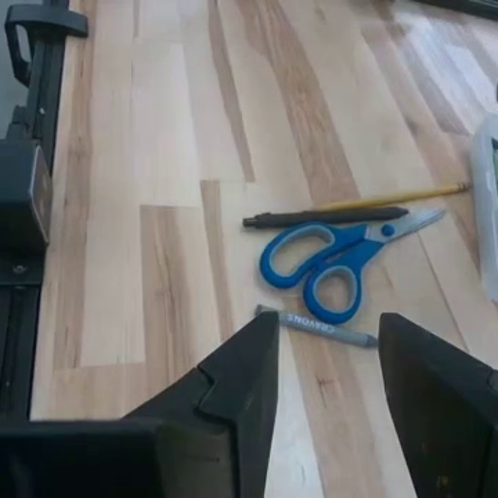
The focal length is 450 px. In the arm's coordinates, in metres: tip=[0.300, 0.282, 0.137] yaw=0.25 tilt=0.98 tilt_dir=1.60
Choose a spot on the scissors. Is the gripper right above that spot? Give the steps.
Scissors: at (358, 241)
Where the gripper would land: (215, 445)
Offset right in the image ~ 0.095 m
Offset up in the image ~ 0.149 m
Image right, in the arm's axes = (cos(yaw), sin(yaw)) = (cos(0.25), sin(0.25)) = (0.969, 0.247)
Image up, in the arm's axes = (-sin(yaw), cos(yaw)) = (-0.247, 0.969)
Move = offset right * image right + offset up * image up = 0.095 * (0.969, 0.247) + 0.149 * (-0.247, 0.969) = (0.055, 0.168) m
New position = tip + move = (0.300, 0.282) + (0.055, 0.168) = (0.355, 0.450) m
Distance to move = sqrt(0.055**2 + 0.168**2) = 0.177 m
Lined up (within 0.02 m)? 0.177 >= 0.02, so no
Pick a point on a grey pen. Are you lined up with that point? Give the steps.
Grey pen: at (293, 320)
Where the gripper would land: (215, 445)
Offset right in the image ~ 0.044 m
Offset up in the image ~ 0.078 m
Image right, in the arm's axes = (cos(yaw), sin(yaw)) = (cos(0.25), sin(0.25)) = (0.969, 0.247)
Image up, in the arm's axes = (-sin(yaw), cos(yaw)) = (-0.247, 0.969)
Move = offset right * image right + offset up * image up = 0.044 * (0.969, 0.247) + 0.078 * (-0.247, 0.969) = (0.023, 0.086) m
New position = tip + move = (0.300, 0.282) + (0.023, 0.086) = (0.323, 0.368) m
Distance to move = sqrt(0.023**2 + 0.086**2) = 0.089 m
Lined up (within 0.02 m)? 0.089 >= 0.02, so no
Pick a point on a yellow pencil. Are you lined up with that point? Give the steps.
Yellow pencil: at (432, 192)
Where the gripper would land: (215, 445)
Offset right in the image ~ 0.179 m
Offset up in the image ~ 0.226 m
Image right, in the arm's axes = (cos(yaw), sin(yaw)) = (cos(0.25), sin(0.25)) = (0.969, 0.247)
Image up, in the arm's axes = (-sin(yaw), cos(yaw)) = (-0.247, 0.969)
Move = offset right * image right + offset up * image up = 0.179 * (0.969, 0.247) + 0.226 * (-0.247, 0.969) = (0.118, 0.263) m
New position = tip + move = (0.300, 0.282) + (0.118, 0.263) = (0.418, 0.545) m
Distance to move = sqrt(0.118**2 + 0.263**2) = 0.288 m
Lined up (within 0.02 m)? 0.288 >= 0.02, so no
